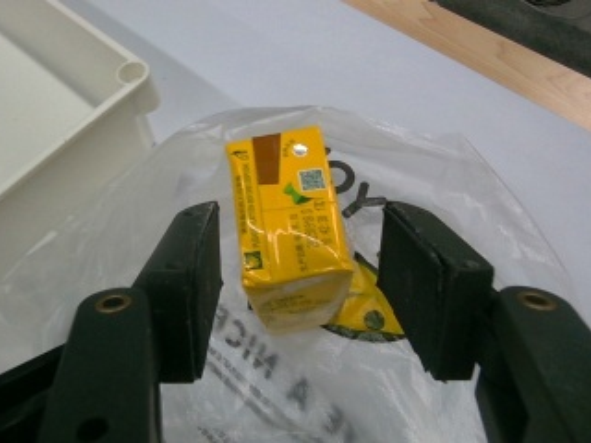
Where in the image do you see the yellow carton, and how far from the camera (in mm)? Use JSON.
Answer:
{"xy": [289, 226], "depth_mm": 147}

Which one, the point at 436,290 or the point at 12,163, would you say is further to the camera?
the point at 12,163

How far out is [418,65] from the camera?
0.322 meters

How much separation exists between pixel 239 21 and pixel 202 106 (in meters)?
0.098

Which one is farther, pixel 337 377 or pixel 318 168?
pixel 337 377

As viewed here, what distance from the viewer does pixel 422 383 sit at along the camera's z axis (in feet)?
0.727

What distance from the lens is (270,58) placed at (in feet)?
1.082

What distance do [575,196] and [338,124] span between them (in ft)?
0.567

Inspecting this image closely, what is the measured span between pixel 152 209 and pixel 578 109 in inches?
13.10

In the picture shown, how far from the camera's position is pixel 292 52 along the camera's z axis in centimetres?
33.2

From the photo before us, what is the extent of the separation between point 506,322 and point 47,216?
24.0 centimetres

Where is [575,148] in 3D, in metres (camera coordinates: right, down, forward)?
(0.193, -0.051, 0.285)

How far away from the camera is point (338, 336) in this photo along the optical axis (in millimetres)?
233

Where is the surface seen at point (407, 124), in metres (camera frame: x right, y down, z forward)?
(0.081, -0.071, 0.297)

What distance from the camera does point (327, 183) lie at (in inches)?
6.10

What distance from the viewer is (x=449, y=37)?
1.189 feet

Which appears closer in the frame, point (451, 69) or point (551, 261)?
point (551, 261)

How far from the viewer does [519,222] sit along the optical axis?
0.680ft
